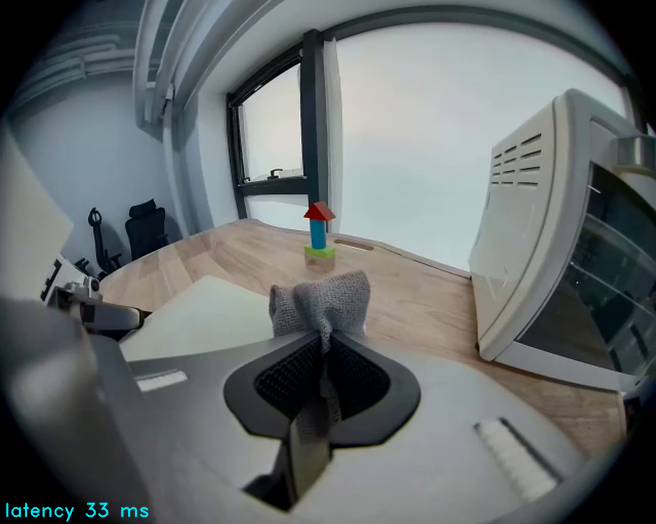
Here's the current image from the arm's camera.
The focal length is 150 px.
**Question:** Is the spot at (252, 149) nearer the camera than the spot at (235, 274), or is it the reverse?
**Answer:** the spot at (235, 274)

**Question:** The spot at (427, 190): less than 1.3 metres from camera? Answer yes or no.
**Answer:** yes

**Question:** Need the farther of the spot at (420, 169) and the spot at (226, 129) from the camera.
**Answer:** the spot at (226, 129)

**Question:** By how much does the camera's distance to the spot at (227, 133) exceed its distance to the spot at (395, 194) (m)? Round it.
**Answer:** approx. 0.32 metres

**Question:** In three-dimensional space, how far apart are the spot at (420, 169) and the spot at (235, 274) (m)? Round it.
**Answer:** approx. 0.73 metres

